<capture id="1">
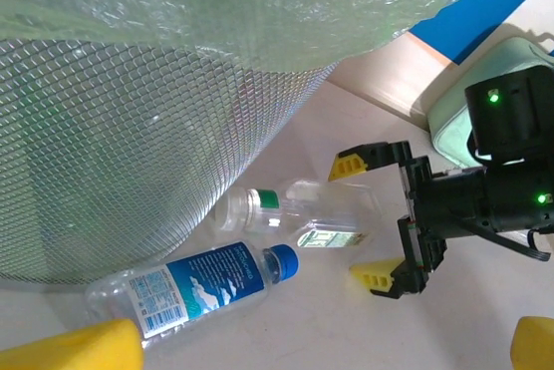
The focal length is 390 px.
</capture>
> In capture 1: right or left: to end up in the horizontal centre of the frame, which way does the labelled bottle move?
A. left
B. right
B
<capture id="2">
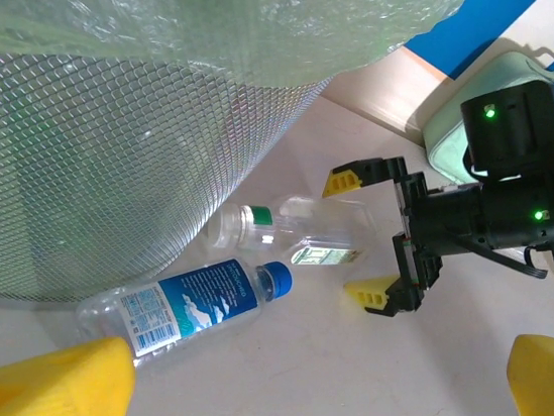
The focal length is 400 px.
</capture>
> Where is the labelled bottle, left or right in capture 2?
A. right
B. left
B
